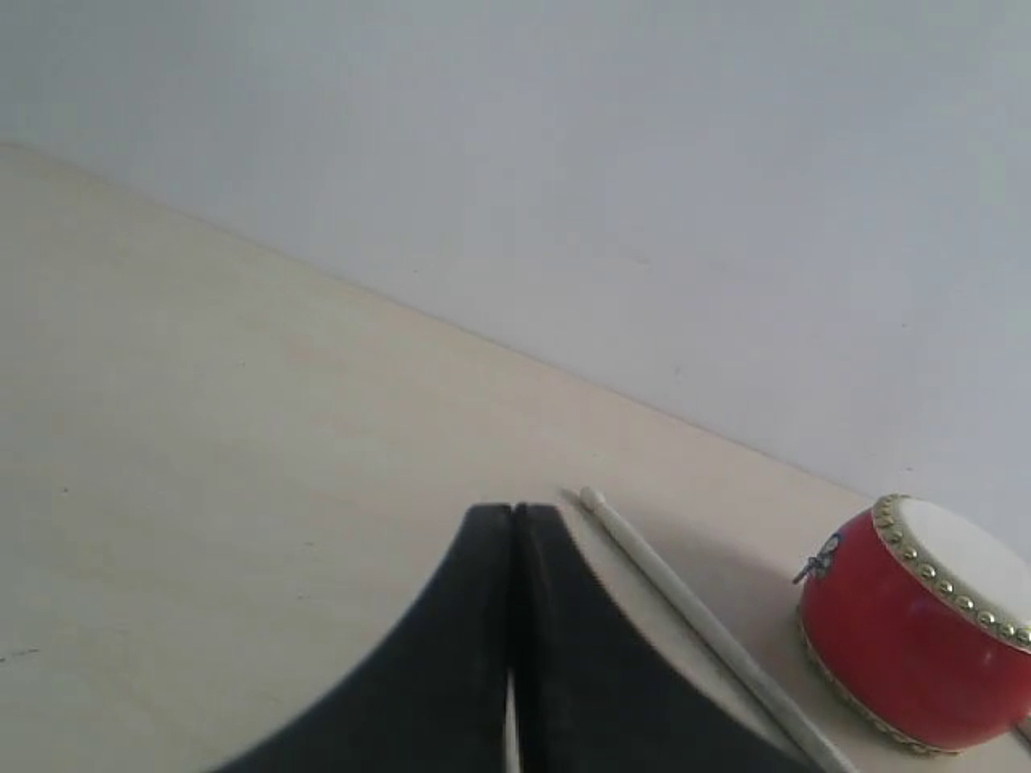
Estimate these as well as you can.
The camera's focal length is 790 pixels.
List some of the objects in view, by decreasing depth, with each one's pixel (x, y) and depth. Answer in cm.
- red drum: [919, 617]; 44.1 cm
- white stick: [806, 735]; 42.6 cm

